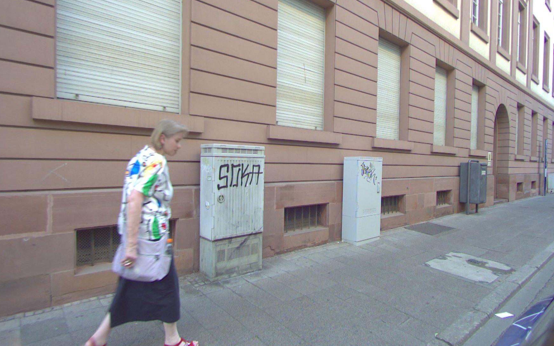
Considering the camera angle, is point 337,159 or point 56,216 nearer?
point 56,216

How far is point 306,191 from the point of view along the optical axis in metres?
5.00

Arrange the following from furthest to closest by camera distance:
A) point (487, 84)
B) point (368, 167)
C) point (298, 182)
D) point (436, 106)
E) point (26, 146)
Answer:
point (487, 84) > point (436, 106) > point (368, 167) > point (298, 182) > point (26, 146)

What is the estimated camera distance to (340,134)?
5499mm

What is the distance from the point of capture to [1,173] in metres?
2.62

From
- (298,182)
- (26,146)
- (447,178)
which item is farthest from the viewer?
(447,178)

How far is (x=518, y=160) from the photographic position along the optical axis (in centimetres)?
1340

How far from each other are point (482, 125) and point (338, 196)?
27.0 ft

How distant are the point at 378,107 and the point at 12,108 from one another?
6.17 metres

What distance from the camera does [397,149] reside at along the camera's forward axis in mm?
6941

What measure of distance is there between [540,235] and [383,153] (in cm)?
376

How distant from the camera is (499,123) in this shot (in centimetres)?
1303

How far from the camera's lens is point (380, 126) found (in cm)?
688

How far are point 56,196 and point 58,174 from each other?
7.5 inches

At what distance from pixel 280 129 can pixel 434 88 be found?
17.8ft

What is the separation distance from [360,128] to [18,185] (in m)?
5.15

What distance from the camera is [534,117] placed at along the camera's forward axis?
49.6 ft

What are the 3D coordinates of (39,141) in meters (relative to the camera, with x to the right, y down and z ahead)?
(-2.14, -0.27, 2.78)

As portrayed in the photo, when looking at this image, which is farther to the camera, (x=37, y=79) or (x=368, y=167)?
(x=368, y=167)

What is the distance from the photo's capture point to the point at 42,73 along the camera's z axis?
279 centimetres

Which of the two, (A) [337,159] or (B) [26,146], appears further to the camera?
(A) [337,159]

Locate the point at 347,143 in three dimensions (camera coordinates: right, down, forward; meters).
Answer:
(1.28, -0.53, 5.75)

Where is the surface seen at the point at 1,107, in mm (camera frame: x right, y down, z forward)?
(-2340, -539, 2614)
